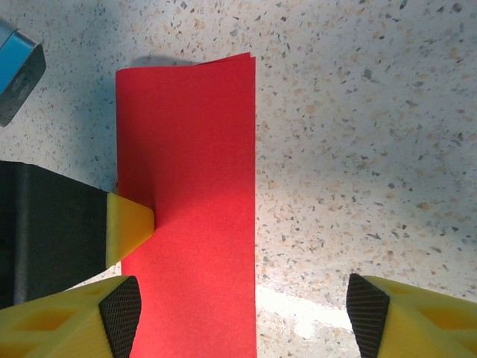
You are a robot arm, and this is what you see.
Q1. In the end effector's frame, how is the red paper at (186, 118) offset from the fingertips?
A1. 3.2 centimeters to the left, 3.1 centimeters up and 9.7 centimeters forward

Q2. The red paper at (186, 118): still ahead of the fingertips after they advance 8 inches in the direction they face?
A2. no

